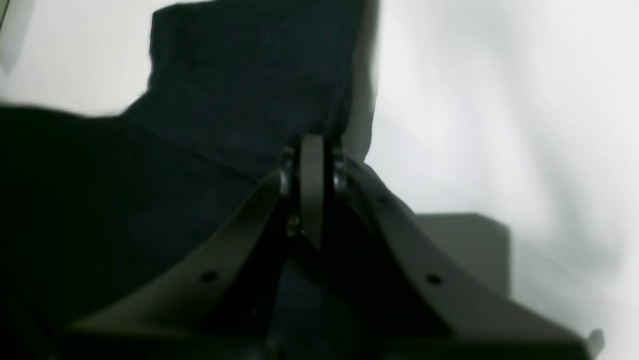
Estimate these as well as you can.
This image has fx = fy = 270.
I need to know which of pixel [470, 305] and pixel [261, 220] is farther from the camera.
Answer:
Pixel [261, 220].
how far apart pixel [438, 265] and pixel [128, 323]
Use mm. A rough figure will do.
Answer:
Approximately 61 millimetres.
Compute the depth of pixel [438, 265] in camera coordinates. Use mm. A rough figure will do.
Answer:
Approximately 61 millimetres.
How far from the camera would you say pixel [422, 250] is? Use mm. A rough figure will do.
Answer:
Approximately 65 millimetres.
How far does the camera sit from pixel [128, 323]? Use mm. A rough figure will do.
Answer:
Approximately 46 millimetres.
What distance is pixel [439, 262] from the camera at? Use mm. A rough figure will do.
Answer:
Approximately 62 millimetres.
